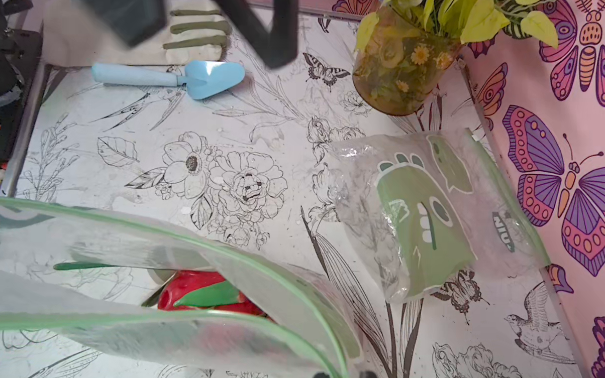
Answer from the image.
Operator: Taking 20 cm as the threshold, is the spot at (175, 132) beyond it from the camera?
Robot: Yes.
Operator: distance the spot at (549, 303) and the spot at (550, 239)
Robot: 10.3 cm.
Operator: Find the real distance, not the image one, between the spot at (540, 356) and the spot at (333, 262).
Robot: 32.2 cm.
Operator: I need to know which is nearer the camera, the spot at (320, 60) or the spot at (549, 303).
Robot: The spot at (549, 303).
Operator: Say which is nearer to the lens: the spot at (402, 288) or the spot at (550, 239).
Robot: The spot at (402, 288).
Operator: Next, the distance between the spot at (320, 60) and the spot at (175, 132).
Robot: 28.6 cm.
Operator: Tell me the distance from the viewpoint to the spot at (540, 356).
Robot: 43.6 cm.
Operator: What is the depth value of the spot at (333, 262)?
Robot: 45.2 cm.
